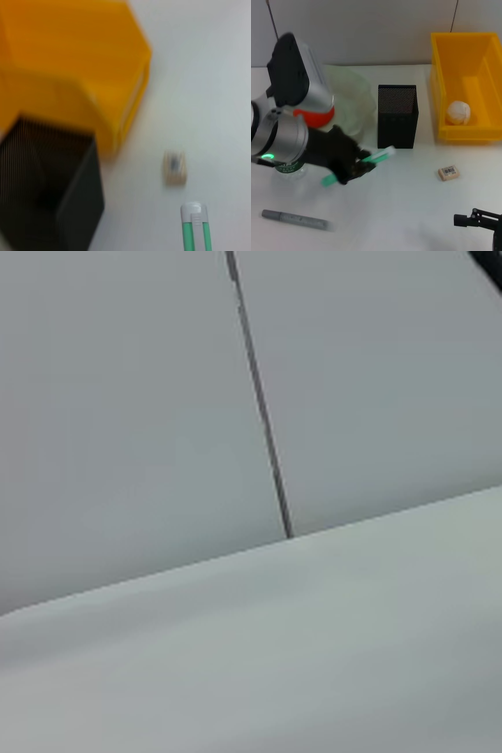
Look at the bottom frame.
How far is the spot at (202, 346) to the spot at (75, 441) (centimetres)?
Around 9.7 centimetres.

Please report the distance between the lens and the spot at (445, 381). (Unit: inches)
Roughly 36.0 inches.

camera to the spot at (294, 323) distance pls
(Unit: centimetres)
The spot at (294, 323) sits about 89.0 centimetres away.

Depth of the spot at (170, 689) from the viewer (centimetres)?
Roughly 67.8 centimetres.

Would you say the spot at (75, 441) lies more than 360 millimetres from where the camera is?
Yes

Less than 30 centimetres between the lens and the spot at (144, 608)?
No

